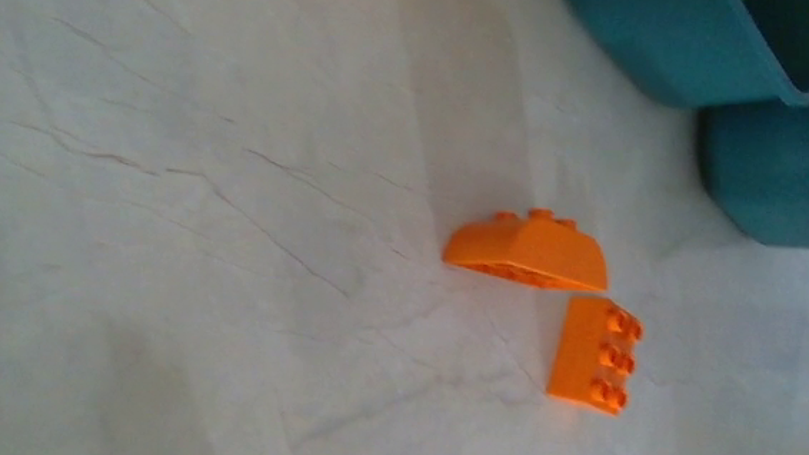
If I'm looking through this camera, how far away is the curved orange lego seen at (541, 249)?
a) 19.5 cm
b) 42.4 cm

a

Is the small orange brick seen at (593, 362) small enough across to fit a 5 cm opening?
a) Yes
b) No

a

Looking at this photo, what's the depth of the small orange brick seen at (593, 362)?
a) 24.4 cm
b) 38.8 cm

a

Between the small orange brick seen at (593, 362) and the curved orange lego seen at (541, 249), what's the distance?
a) 14.1 cm
b) 4.2 cm
c) 7.7 cm

c

